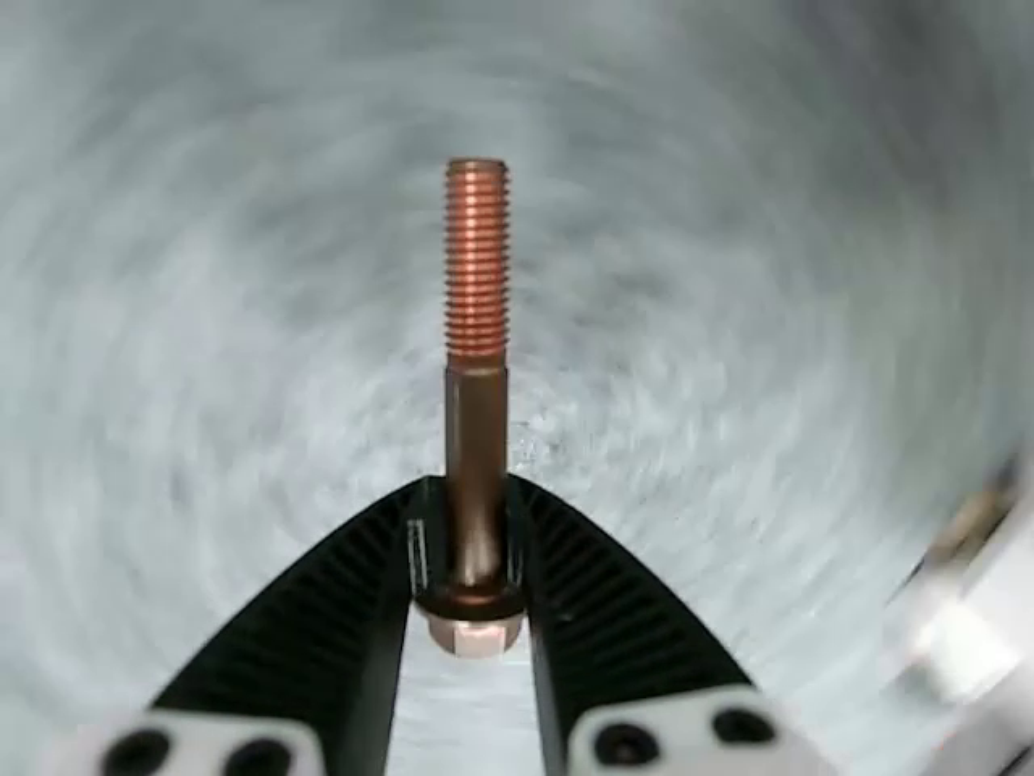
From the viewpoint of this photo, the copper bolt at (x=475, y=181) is 10.7 cm away.
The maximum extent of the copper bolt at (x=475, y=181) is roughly 6.8 cm.
